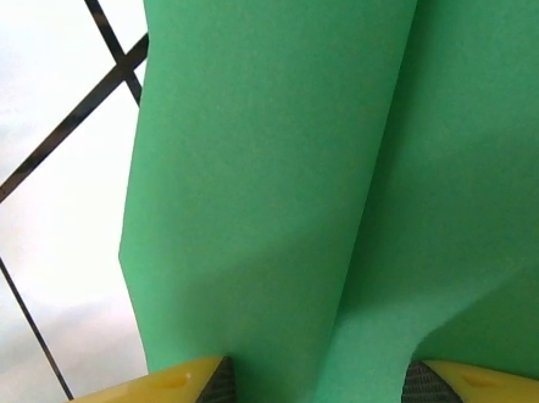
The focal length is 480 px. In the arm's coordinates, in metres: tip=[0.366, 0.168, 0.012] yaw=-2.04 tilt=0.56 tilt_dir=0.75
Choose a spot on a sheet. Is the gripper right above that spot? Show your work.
Sheet: at (477, 147)
Going straight down, the gripper lands at: (335, 371)
Gap right in the picture ~ 0.024 m
Gap up in the picture ~ 0.046 m
Picture right, in the arm's axes = (cos(yaw), sin(yaw)) = (cos(-2.04), sin(-2.04)) = (-0.452, -0.892)
Picture up, in the arm's axes = (-sin(yaw), cos(yaw)) = (0.892, -0.452)
Move = gap right * picture right + gap up * picture up = 0.024 * (-0.452, -0.892) + 0.046 * (0.892, -0.452) = (0.030, -0.042) m
Target = tip + move = (0.366, 0.168) + (0.030, -0.042) = (0.396, 0.126) m
Distance to move = sqrt(0.030**2 + (-0.042)**2) = 0.052 m
Lined up (within 0.02 m)? 0.052 >= 0.02, so no
